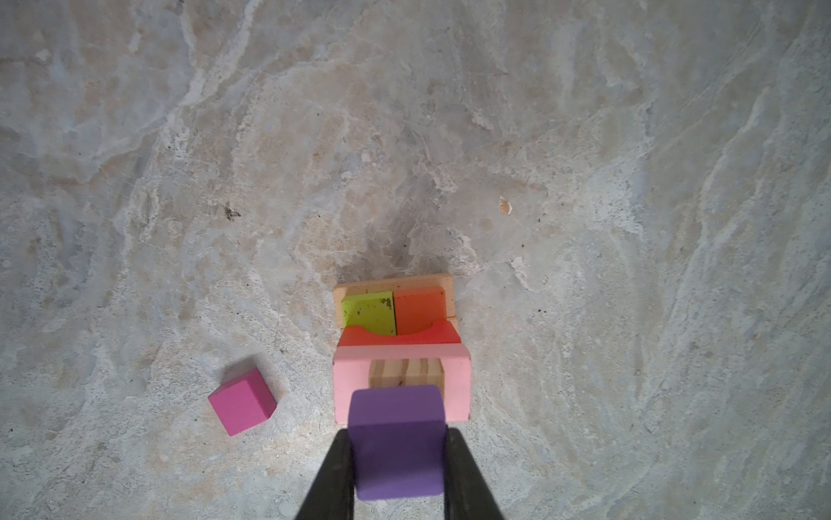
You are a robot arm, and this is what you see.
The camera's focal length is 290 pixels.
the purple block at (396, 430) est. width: 0.027 m
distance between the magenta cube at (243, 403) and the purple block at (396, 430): 0.149 m
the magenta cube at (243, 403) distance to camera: 0.191 m
